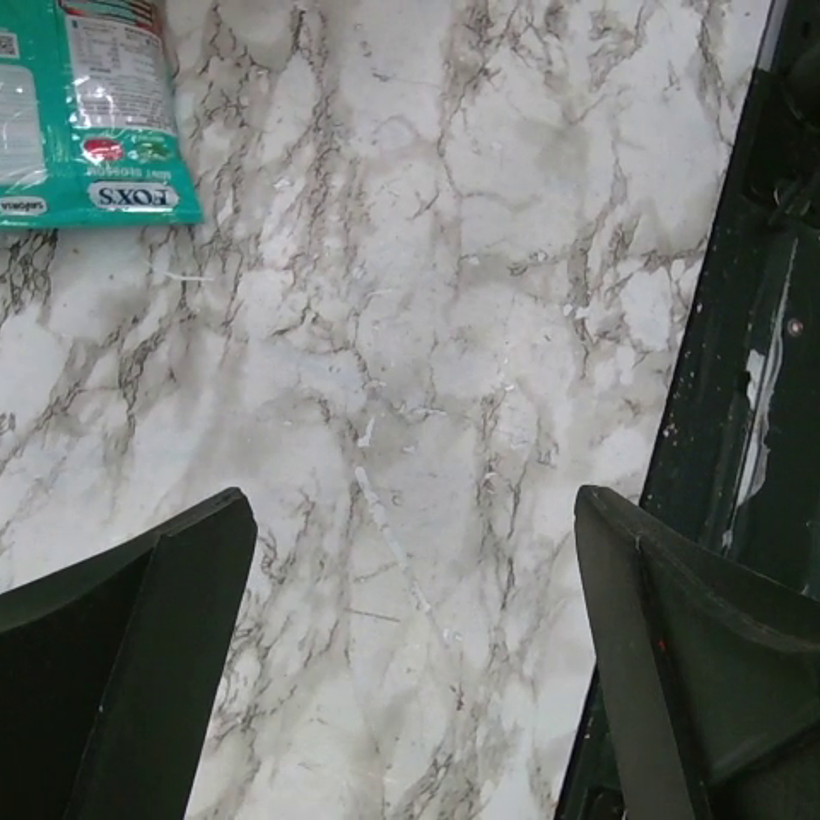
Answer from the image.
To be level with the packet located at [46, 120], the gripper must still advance 0.251 meters.
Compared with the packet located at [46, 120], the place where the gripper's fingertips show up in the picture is lower.
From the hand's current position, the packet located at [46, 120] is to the left.
